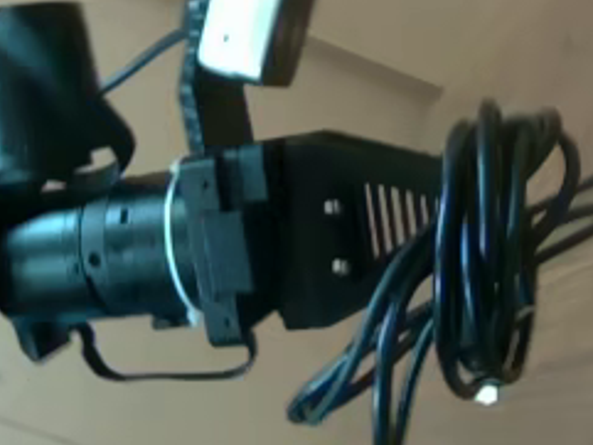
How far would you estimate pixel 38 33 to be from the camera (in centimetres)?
29.0

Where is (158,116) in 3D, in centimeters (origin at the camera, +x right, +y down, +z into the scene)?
(-19.2, -14.6, 111.7)

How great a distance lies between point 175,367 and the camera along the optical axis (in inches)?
40.49

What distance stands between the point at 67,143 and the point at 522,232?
16.8 centimetres

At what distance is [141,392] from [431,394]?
1.457ft

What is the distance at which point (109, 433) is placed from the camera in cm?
98.8

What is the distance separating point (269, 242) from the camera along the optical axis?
0.268 metres

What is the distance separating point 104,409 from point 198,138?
79.2 cm

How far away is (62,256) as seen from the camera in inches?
11.65

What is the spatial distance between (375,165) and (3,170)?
0.443 ft

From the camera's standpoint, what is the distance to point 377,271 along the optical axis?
0.909ft

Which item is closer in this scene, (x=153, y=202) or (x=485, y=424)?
(x=153, y=202)

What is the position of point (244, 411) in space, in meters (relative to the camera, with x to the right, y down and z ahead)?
(-0.068, 0.247, 1.028)

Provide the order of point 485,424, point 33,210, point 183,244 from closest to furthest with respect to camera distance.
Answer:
point 183,244 → point 33,210 → point 485,424

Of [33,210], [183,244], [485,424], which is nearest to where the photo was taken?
[183,244]

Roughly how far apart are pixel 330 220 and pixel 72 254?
3.88 inches

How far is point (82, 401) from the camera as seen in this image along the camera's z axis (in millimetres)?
996

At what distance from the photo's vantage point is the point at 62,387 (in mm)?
999

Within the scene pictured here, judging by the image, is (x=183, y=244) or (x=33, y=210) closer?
(x=183, y=244)

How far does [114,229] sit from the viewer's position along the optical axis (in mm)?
291

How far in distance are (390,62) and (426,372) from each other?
19.03 inches

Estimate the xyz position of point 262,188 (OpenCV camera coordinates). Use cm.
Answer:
(-1.1, -1.1, 25.7)
